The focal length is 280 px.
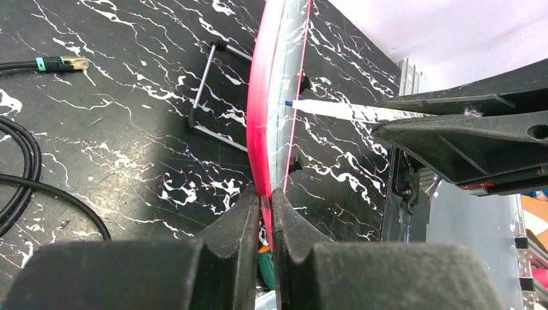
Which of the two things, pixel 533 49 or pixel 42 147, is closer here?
pixel 42 147

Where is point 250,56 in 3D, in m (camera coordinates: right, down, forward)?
(-0.029, -0.156, 0.430)

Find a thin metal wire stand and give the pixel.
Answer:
(203, 80)

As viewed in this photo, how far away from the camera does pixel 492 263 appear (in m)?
0.652

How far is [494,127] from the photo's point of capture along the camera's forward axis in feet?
0.498

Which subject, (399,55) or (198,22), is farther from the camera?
(399,55)

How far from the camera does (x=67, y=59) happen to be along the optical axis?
289mm

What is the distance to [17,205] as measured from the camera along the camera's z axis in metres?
0.238

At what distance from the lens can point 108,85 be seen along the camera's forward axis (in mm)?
311

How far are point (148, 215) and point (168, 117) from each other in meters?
0.119

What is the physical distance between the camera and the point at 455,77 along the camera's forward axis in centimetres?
71.7

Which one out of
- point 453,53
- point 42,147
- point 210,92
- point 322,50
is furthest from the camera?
point 453,53

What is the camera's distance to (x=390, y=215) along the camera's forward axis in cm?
50.4

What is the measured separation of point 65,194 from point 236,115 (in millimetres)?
216

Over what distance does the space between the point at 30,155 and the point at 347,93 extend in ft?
1.593

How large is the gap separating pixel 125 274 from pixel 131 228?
0.287 metres

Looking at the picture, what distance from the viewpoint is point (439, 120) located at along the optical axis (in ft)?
0.530

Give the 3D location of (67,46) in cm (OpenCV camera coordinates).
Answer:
(-21.9, -12.1, 29.9)
